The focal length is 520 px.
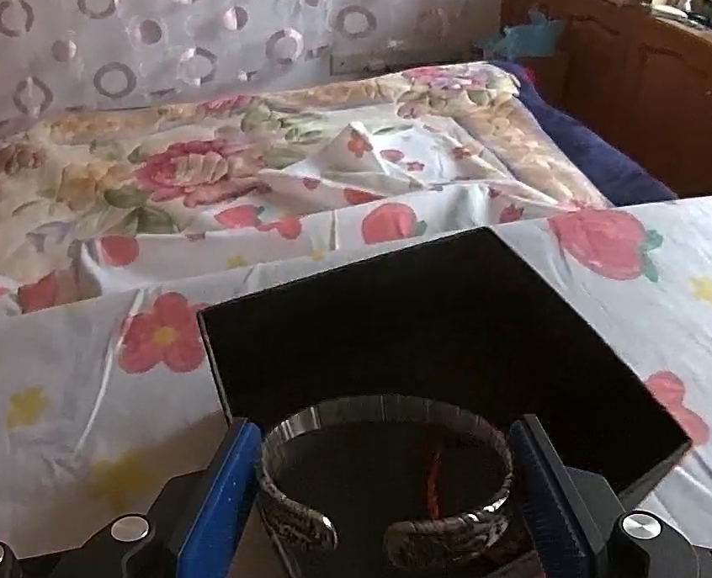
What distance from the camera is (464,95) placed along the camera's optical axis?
113.9 cm

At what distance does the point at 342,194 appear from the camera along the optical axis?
770 millimetres

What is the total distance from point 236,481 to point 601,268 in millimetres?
260

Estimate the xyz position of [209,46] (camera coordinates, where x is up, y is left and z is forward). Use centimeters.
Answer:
(89.0, 55.1, 171.1)

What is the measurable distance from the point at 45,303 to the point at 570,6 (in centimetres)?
183.3

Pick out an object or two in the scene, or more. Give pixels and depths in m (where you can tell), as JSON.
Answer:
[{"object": "silver open cuff bracelet", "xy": [380, 481]}, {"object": "open black box", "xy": [574, 363], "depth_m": 0.178}, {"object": "bed", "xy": [263, 170], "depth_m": 0.875}]

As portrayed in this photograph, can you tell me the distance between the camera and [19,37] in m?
1.41

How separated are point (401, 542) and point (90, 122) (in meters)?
1.26

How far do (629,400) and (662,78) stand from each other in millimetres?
1545

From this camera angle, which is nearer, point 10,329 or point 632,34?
point 10,329

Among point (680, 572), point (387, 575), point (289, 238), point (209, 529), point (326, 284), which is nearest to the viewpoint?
point (680, 572)

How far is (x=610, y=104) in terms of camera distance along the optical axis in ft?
4.96

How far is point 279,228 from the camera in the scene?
1.903ft

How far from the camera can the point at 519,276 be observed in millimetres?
200

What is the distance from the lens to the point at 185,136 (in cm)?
104.8

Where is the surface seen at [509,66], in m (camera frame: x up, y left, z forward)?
(0.614, -0.415, 1.288)

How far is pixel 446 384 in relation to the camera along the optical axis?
223mm

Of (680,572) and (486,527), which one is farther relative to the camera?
(486,527)
